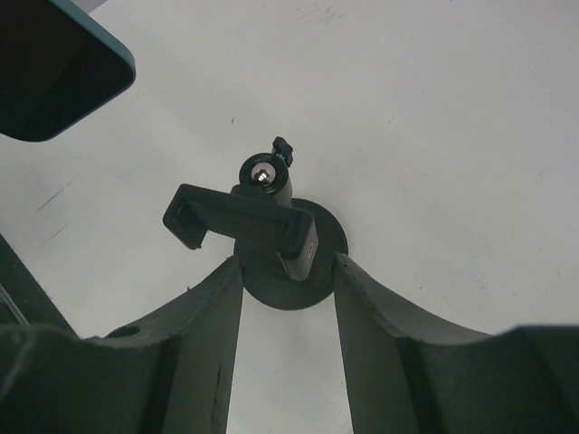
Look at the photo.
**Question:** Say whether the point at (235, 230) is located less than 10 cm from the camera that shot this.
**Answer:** no

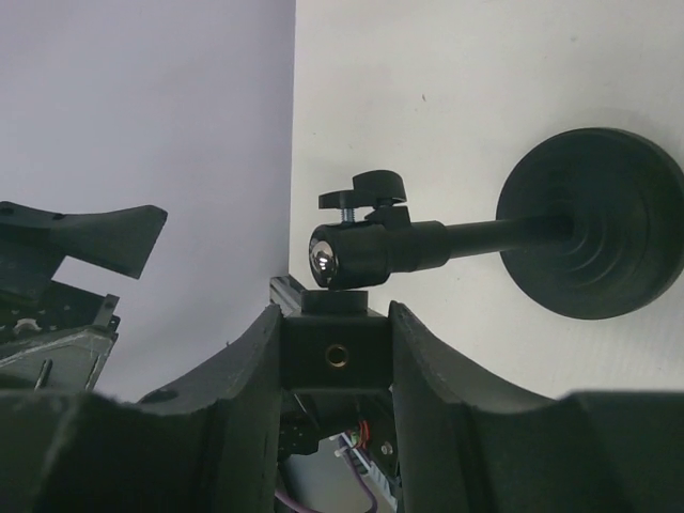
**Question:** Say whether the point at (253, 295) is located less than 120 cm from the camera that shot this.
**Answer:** yes

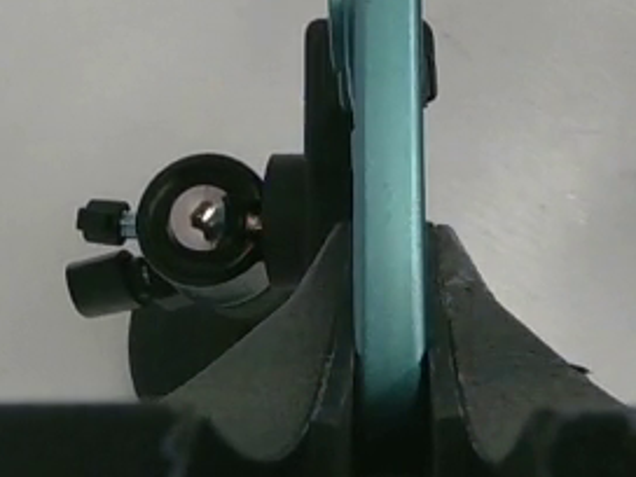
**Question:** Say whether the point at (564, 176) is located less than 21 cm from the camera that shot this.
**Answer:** no

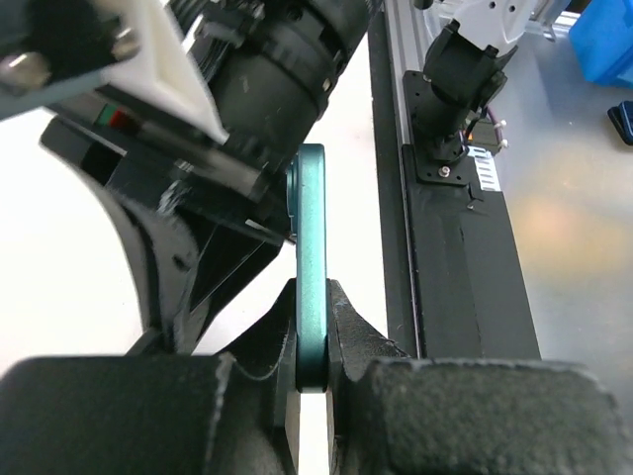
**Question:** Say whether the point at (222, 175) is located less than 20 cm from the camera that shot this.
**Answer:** yes

